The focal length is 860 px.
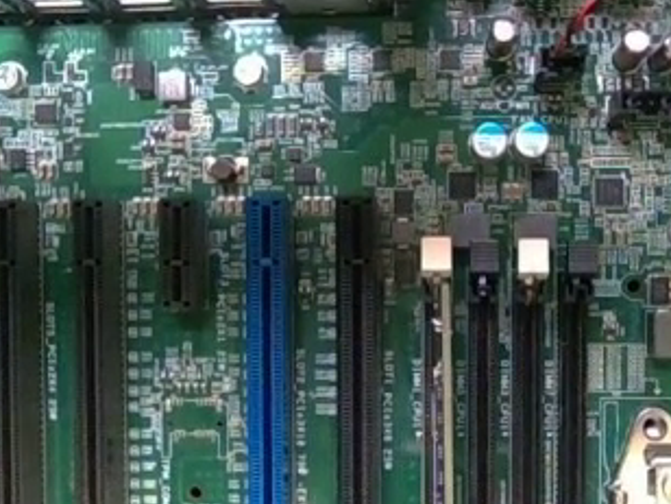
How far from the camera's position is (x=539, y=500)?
0.192m

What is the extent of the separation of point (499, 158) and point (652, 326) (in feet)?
0.166

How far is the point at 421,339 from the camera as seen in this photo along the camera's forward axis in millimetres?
197

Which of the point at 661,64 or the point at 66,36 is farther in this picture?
the point at 66,36

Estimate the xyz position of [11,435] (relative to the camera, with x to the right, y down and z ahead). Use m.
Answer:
(-0.075, 0.043, 0.201)

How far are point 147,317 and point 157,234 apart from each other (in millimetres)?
21

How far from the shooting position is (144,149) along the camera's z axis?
0.206 m

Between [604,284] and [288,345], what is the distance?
74 mm

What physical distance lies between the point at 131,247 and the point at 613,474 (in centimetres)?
12.4

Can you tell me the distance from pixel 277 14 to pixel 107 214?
2.40 inches

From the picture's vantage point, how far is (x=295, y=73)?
20.2cm

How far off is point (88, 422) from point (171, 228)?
0.162 feet

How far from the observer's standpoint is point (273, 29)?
0.666 feet

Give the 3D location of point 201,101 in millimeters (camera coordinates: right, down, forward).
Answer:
(-31, -35, 205)

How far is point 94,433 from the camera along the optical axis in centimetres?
20.2

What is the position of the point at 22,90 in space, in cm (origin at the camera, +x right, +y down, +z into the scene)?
(-7.4, -3.8, 21.0)

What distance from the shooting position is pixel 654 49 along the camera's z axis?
0.615ft

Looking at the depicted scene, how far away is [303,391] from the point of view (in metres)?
0.201

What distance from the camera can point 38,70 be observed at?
0.209 meters
